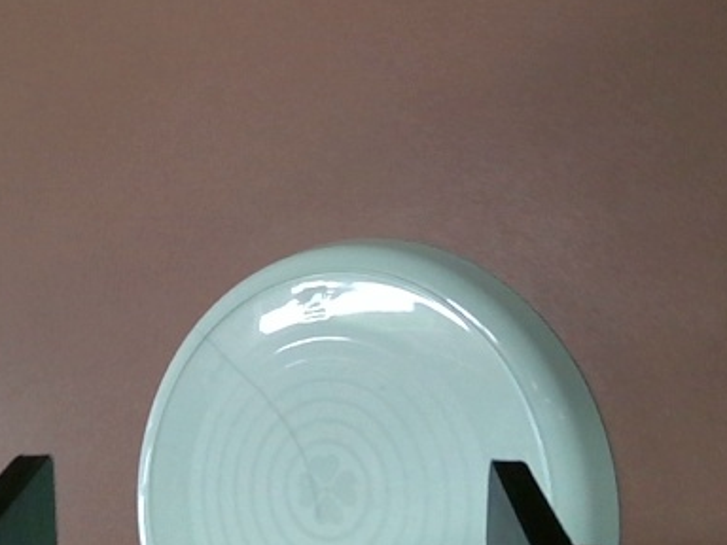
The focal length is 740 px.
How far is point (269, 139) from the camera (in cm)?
31.8
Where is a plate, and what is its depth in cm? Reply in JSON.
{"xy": [339, 402], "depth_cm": 25.1}
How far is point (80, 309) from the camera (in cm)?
34.5
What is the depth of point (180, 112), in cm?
34.6
